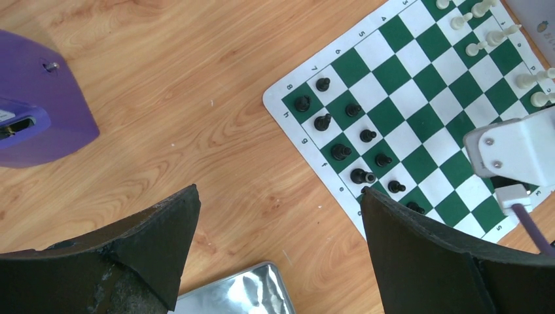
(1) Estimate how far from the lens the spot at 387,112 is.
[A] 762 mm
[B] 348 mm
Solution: B
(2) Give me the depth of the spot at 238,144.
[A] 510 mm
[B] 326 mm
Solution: B
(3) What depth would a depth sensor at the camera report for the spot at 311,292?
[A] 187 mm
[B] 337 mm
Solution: B
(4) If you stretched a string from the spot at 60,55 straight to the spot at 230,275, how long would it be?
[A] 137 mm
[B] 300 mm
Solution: B
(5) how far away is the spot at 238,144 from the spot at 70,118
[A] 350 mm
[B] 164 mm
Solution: B
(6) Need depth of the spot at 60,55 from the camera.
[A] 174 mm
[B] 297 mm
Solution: B
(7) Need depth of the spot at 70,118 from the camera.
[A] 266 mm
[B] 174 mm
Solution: A
